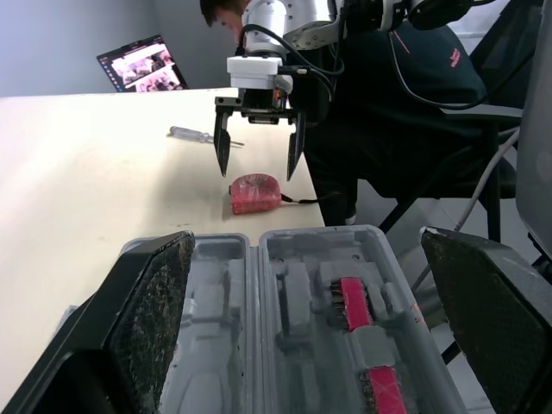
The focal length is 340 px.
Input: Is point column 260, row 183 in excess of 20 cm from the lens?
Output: Yep
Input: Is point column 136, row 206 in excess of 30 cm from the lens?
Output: Yep
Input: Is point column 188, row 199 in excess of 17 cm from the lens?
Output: Yep
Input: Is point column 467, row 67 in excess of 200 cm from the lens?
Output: Nope
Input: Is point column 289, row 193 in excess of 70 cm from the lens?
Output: Nope
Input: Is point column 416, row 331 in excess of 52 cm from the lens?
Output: Nope
